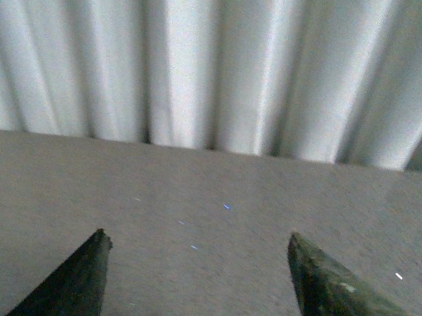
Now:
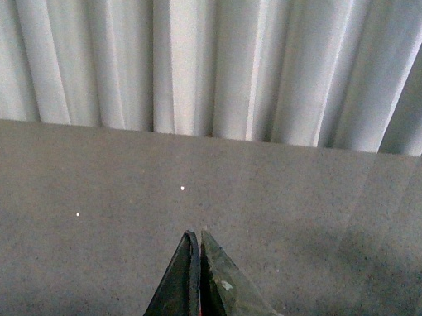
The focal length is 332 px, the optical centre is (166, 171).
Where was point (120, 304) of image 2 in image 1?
out of view
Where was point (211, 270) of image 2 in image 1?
on the gripper
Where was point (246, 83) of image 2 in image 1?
[256, 92]
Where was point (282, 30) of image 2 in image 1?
[299, 31]
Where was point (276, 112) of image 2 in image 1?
[289, 122]
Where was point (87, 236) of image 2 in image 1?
hidden
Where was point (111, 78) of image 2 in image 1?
[100, 85]
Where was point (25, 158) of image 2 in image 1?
[4, 178]
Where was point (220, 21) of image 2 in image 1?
[226, 21]
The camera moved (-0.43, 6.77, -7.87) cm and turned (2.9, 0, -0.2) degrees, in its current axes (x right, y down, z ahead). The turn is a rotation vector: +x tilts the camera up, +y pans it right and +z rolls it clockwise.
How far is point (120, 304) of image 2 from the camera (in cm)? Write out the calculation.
Same point in image 1: out of view, so can't triangulate
Depth by eye ≈ 36.4 cm
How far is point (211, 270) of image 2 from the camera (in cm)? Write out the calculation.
Same point in image 1: it moves with the camera, so can't triangulate
Depth by eye ≈ 8.0 cm
